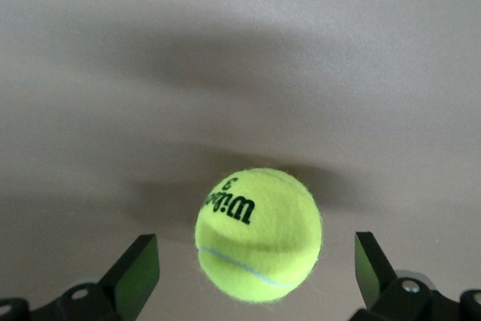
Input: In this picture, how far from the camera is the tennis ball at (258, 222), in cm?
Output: 15.5cm
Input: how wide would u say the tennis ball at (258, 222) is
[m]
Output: 0.064m
